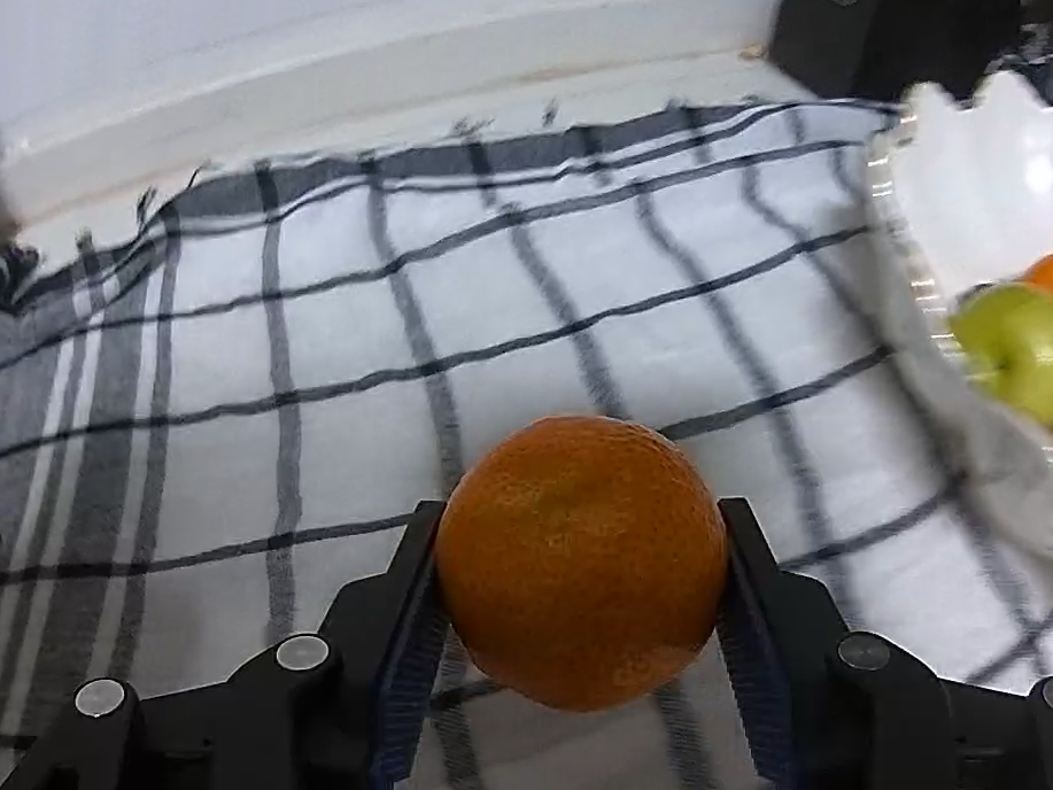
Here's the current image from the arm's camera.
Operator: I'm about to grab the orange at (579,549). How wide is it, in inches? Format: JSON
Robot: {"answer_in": 1.7}
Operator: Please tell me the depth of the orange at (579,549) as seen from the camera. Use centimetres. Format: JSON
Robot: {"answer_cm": 9.2}
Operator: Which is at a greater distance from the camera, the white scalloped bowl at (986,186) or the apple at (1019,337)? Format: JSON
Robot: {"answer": "white scalloped bowl"}
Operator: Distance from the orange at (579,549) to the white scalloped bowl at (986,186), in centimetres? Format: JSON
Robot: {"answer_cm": 26.5}
